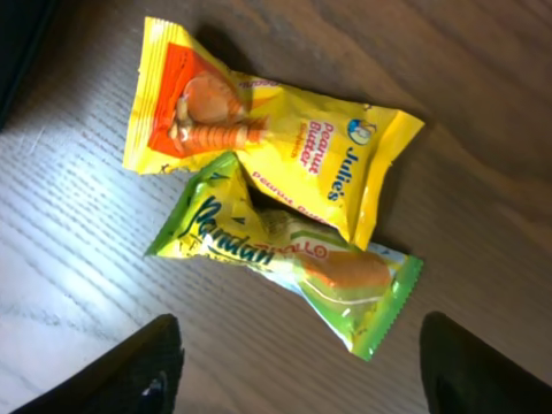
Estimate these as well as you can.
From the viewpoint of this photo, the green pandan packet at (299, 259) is 0.164 metres away.
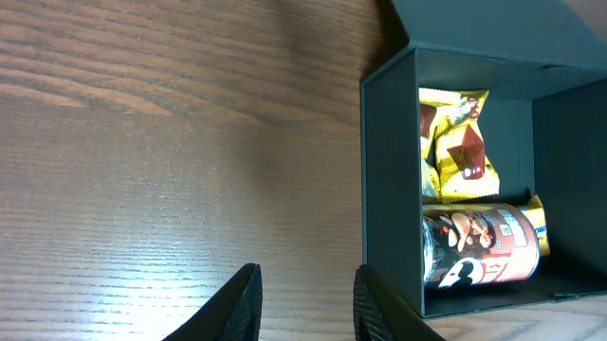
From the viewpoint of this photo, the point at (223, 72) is 0.252 metres away.
